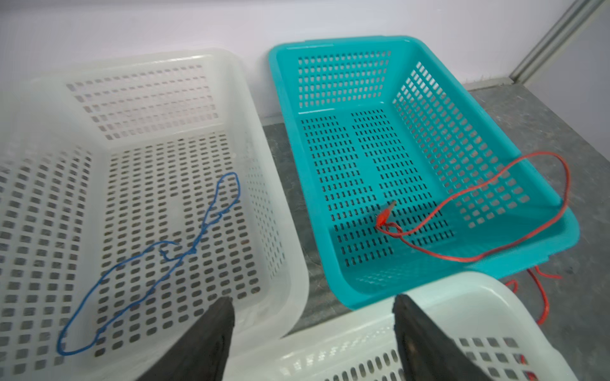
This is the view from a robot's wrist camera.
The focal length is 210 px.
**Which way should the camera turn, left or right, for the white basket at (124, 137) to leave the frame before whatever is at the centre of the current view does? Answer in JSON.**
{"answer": "right"}

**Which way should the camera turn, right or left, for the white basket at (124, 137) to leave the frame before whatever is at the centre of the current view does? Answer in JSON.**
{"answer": "right"}

